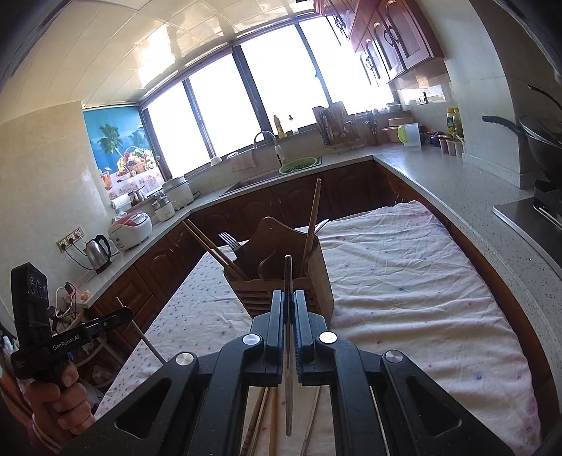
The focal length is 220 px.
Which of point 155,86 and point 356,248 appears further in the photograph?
point 155,86

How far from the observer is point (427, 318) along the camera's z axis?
0.27m

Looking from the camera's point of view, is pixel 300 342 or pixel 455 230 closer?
pixel 300 342

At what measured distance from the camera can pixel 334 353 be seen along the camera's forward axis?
0.226 ft

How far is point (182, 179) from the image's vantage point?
6.132ft

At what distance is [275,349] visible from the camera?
0.249ft

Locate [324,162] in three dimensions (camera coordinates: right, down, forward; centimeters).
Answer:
(27.0, -54.5, 142.2)

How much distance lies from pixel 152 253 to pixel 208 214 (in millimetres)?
562

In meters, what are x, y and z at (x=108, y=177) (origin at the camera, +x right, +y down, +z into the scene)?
(-1.652, -0.594, 1.447)

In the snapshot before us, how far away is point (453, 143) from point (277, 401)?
113.5 centimetres

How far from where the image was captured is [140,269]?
107.6 cm

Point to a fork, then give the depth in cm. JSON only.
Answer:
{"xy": [230, 240], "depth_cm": 37.6}

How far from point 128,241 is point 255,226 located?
94.3 cm

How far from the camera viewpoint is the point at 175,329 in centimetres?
44.5

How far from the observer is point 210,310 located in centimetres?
47.4

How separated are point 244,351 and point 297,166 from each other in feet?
5.14

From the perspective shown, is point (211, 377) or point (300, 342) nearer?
point (211, 377)

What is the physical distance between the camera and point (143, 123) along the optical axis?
6.225ft
